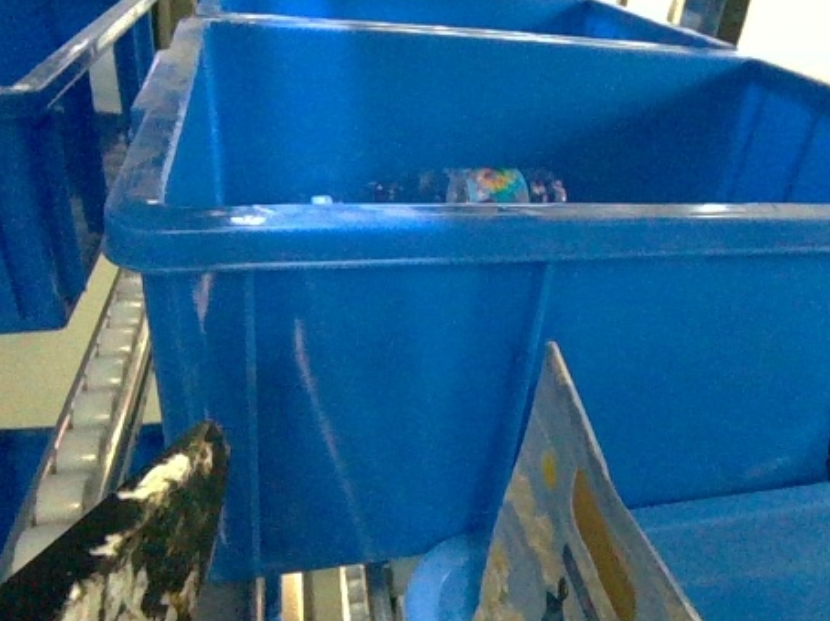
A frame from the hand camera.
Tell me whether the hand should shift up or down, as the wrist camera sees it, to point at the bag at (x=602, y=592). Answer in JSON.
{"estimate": "down"}
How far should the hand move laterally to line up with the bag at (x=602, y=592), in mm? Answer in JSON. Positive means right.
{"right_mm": 24}
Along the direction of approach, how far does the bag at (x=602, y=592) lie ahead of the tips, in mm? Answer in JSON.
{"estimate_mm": 46}
